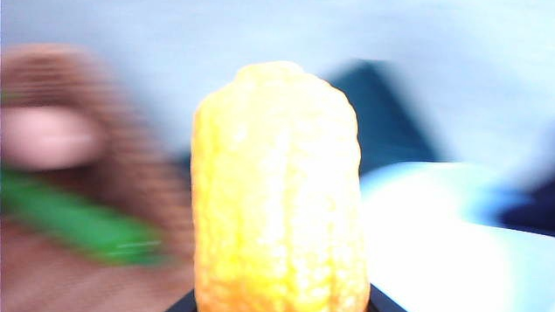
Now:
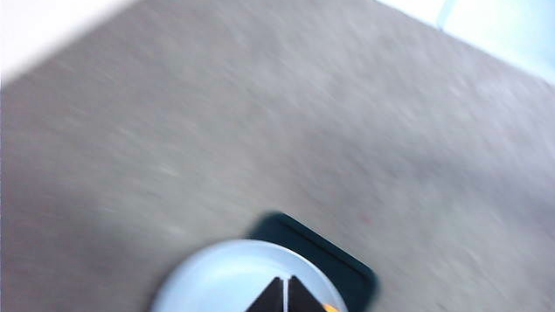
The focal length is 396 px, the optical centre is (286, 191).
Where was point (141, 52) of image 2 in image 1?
out of view
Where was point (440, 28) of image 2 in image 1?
out of view
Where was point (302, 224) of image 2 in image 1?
[397, 85]
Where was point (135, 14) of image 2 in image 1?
out of view
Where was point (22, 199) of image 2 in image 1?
out of view
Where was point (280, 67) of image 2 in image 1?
out of view
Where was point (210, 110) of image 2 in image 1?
out of view
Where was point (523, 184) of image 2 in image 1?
out of view
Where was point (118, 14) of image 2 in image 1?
out of view
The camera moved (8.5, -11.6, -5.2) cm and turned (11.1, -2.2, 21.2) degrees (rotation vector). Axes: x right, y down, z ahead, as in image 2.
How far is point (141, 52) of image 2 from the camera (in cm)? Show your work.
In image 1: out of view, so can't triangulate
Depth by eye ≈ 64.8 cm
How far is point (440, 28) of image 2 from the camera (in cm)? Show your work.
In image 1: out of view, so can't triangulate
Depth by eye ≈ 80.0 cm
